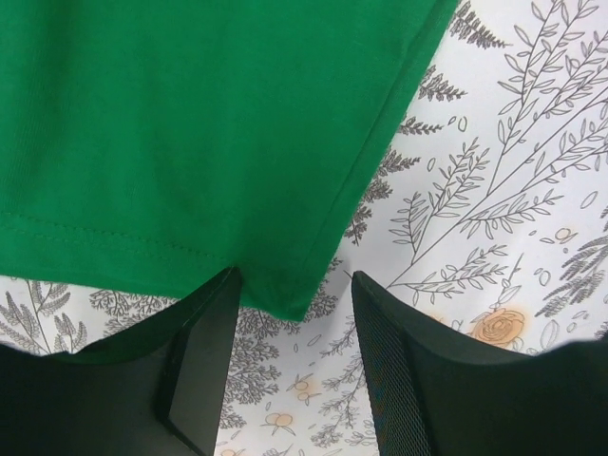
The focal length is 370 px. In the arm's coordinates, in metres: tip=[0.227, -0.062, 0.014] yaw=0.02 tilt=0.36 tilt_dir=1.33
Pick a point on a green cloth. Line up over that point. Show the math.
Green cloth: at (188, 140)
Where the gripper would land: (292, 274)
Gap right in the image ≈ -0.034 m
Gap up in the image ≈ 0.056 m
Image right, in the arm's axes = (cos(yaw), sin(yaw)) = (cos(0.02), sin(0.02)) = (1.000, 0.020)
Image up, in the arm's axes = (-sin(yaw), cos(yaw)) = (-0.020, 1.000)
Move = gap right × image right + gap up × image up = -0.034 × (1.000, 0.020) + 0.056 × (-0.020, 1.000) = (-0.035, 0.055) m
New position = tip + move = (0.227, -0.062) + (-0.035, 0.055) = (0.192, -0.007) m
Length of the move = √((-0.035)² + 0.055²) = 0.065 m
Lined up already (within 0.02 m)? 0.065 ≥ 0.02, so no
